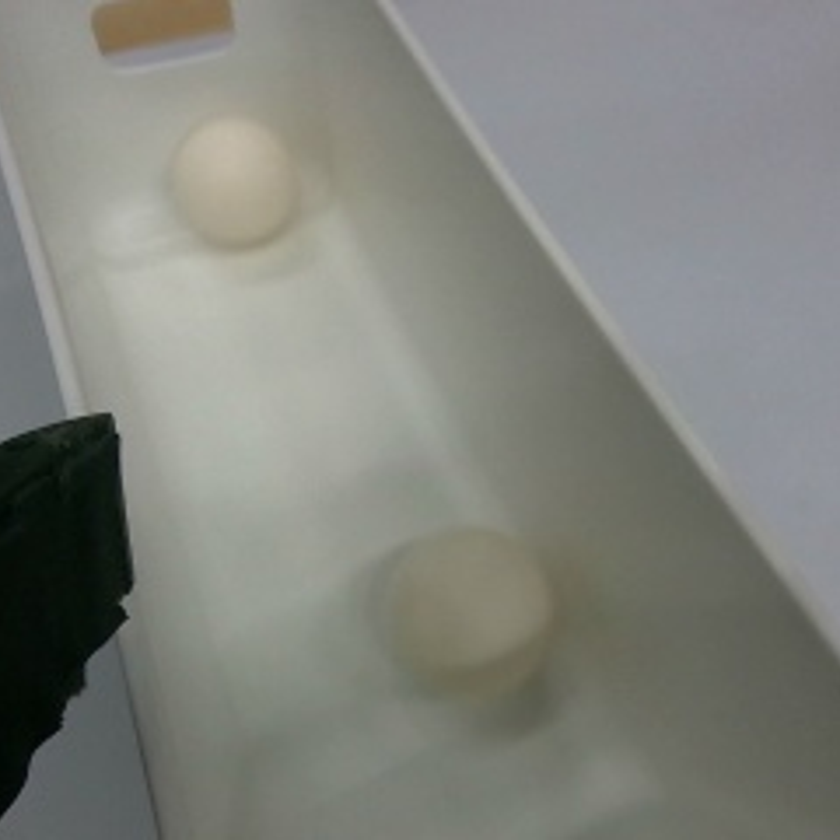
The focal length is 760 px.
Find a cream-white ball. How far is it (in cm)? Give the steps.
Position in the image: (232, 173)
Endpoints: (189, 136), (283, 230)
Size in pixels = sqrt((283 - 189)**2 + (230 - 136)**2) = 133 px
True size ~ 4.3 cm
Distance from the camera = focal length * true size / size in pixels = 760 * 4.3 / 133 = 24.6 cm
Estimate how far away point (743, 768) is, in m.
0.142
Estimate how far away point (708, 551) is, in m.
0.129
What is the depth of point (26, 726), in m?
0.069
